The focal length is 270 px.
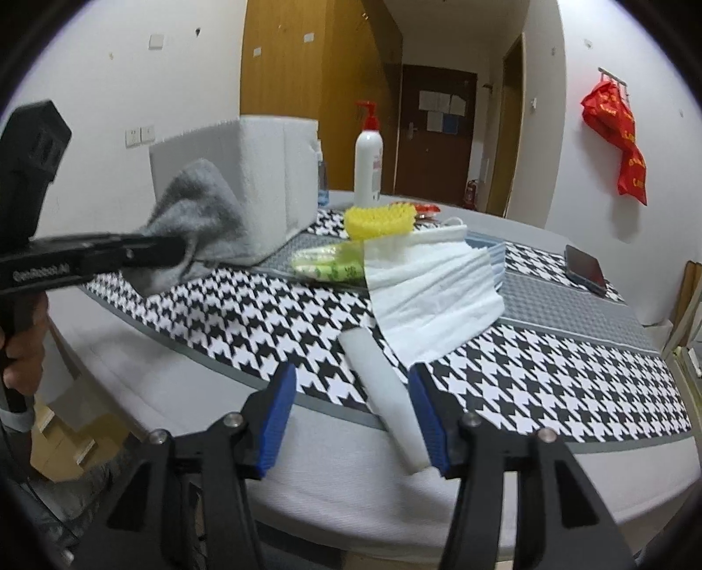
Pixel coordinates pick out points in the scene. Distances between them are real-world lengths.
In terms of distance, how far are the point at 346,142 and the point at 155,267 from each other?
1887 millimetres

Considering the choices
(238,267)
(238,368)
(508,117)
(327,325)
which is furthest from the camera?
(508,117)

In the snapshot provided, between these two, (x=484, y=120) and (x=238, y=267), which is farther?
(x=484, y=120)

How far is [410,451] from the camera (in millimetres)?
120

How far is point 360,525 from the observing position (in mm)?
91

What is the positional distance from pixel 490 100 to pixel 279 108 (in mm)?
2799

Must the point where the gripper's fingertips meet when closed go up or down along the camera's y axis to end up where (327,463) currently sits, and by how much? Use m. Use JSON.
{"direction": "down", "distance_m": 0.048}

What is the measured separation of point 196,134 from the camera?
0.204 m

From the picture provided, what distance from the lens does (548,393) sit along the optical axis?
0.149 metres

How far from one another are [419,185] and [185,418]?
401.8 centimetres

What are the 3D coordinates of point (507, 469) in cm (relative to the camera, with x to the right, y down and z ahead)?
(5.1, 5.5, 6.3)

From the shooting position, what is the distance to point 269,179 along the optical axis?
0.850 feet

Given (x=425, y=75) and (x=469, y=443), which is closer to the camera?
(x=469, y=443)

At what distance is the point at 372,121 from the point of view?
37.2 centimetres

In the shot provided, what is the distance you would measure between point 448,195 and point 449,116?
46.38 inches

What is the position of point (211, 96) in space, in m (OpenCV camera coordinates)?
(-0.803, -1.158, 1.052)

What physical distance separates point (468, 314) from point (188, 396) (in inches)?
8.56

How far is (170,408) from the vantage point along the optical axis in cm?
13.3

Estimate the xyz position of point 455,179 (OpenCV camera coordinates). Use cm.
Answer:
(147.6, -168.7, 336.7)

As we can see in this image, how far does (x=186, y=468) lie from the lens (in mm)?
61

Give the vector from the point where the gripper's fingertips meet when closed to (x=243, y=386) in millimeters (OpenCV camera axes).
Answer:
(-70, 20, 26)

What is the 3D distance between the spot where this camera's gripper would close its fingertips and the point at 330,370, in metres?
0.047

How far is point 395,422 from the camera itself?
13.3 centimetres

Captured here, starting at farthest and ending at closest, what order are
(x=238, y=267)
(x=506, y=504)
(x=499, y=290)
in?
1. (x=238, y=267)
2. (x=499, y=290)
3. (x=506, y=504)

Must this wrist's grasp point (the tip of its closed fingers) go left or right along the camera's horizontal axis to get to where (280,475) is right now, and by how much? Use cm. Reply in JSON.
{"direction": "left", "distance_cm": 3.7}

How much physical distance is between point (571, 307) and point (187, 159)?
1.533ft
